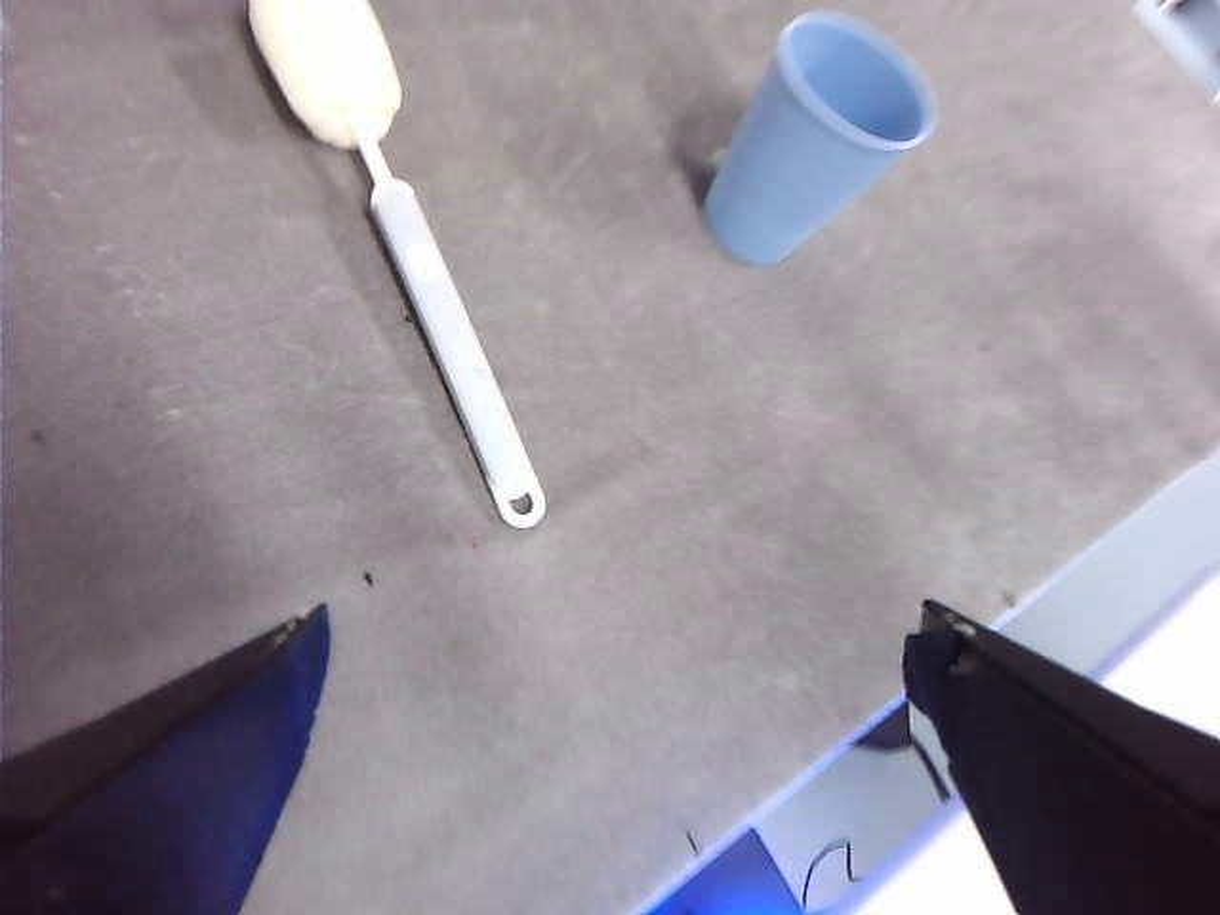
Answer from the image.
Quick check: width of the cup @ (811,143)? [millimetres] Approximately 70 mm
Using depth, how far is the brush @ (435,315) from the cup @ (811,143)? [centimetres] Approximately 19.0 cm
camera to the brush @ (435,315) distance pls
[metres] Approximately 0.374 m
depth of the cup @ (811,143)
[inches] Approximately 15.8 in
